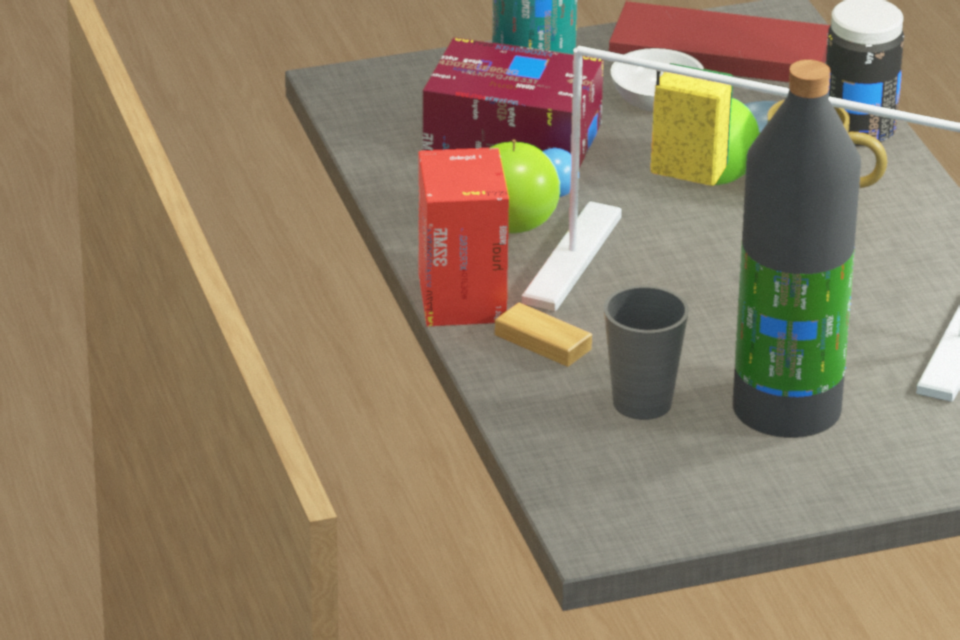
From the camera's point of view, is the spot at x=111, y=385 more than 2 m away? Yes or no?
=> Yes.
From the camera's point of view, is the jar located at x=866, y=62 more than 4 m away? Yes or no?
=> No.
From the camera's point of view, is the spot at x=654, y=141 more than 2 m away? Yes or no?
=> Yes.
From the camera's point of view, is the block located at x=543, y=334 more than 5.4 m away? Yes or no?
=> No.
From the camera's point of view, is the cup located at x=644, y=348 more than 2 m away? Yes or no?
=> Yes.
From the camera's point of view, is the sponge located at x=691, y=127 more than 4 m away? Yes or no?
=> No.
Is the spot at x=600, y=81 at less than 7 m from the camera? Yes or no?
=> Yes.
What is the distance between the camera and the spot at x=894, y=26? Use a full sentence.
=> The camera is separated from the spot at x=894, y=26 by 3.25 m.
